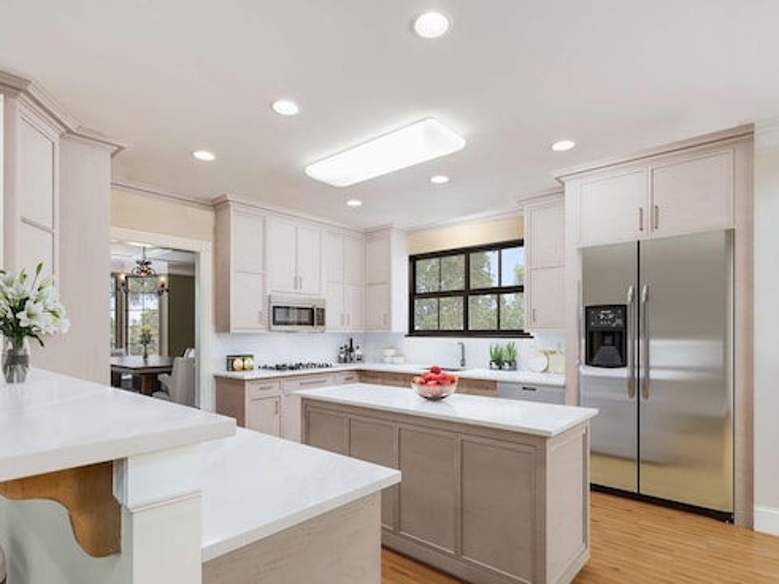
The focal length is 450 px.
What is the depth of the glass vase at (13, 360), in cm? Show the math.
Edge pixels: (14, 338), (14, 384)
Actual span: about 14.7 cm
Span in pixels = 384 - 338 = 46 px
Distance = focal length * actual span / span in pixels = 450 * 14.7 / 46 = 143.8 cm
